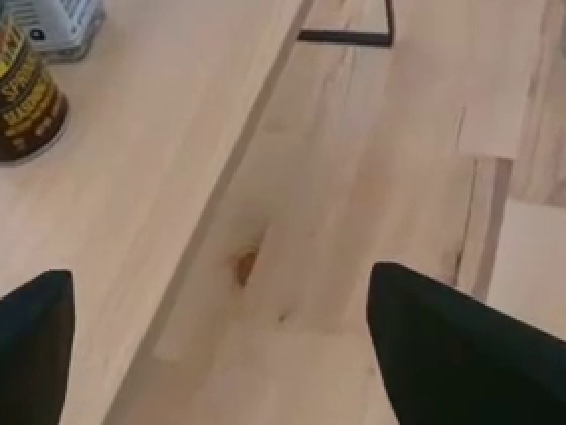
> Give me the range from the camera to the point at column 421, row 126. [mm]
450 mm
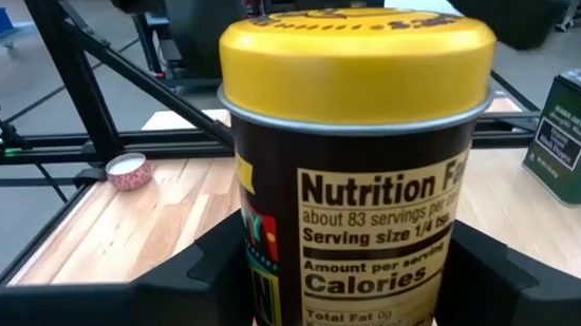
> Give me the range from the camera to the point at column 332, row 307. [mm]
68 mm
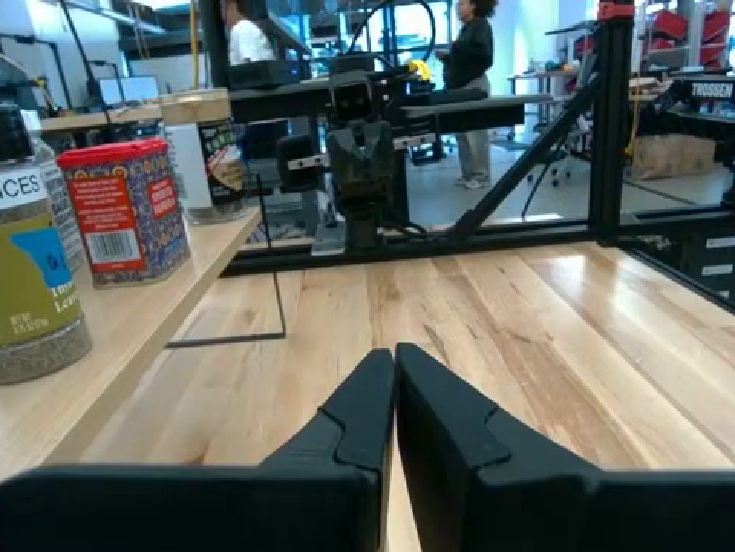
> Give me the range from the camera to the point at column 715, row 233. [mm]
835 mm
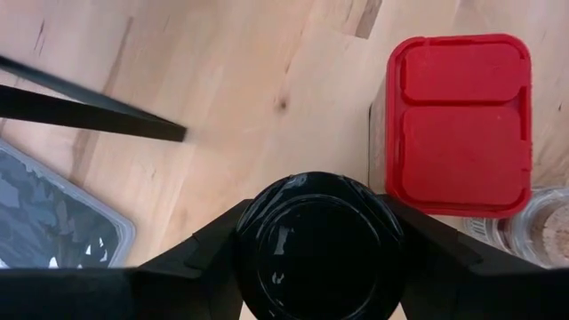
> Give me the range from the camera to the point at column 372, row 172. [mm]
155 mm
